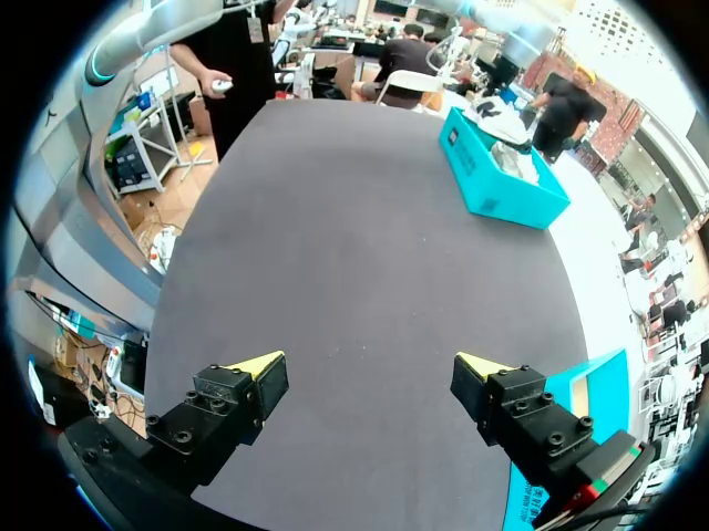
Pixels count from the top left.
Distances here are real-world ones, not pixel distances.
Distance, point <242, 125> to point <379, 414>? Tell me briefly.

Going straight from point <242, 125> to point <379, 414> covers 1101 millimeters.

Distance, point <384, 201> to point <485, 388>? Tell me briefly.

Going straight from point <384, 201> to point <485, 388> covers 452 millimeters.

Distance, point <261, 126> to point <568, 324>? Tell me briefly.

Going straight from point <261, 126> to point <568, 324> covers 1053 millimeters.

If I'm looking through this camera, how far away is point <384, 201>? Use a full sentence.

By my estimate, point <384, 201> is 483 millimeters from the camera.

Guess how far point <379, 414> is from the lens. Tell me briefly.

Looking through the camera, point <379, 414> is about 289 millimeters away.

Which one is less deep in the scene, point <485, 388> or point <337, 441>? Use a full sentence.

Of point <485, 388> and point <337, 441>, the shallower in depth is point <485, 388>.

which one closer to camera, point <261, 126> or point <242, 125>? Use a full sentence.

In this photo, of point <261, 126> and point <242, 125>, the one closer to the camera is point <261, 126>.

